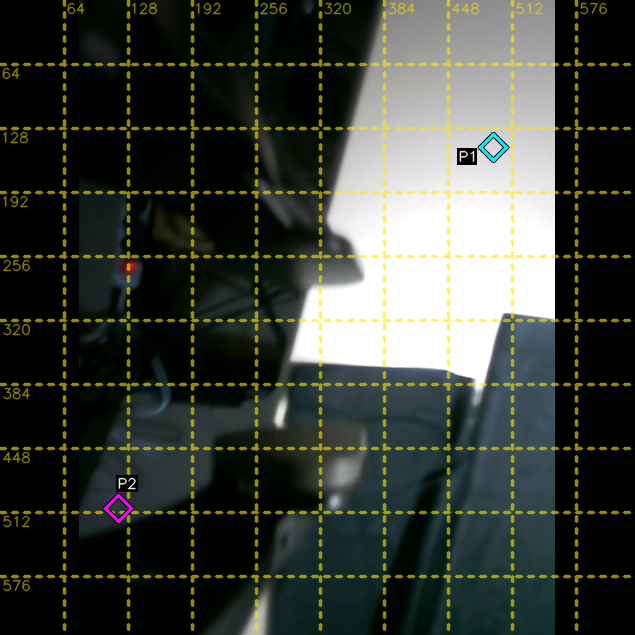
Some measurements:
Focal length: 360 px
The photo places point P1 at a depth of 18.7 cm.
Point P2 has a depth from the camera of 77.8 cm.
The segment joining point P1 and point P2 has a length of 96.3 cm.
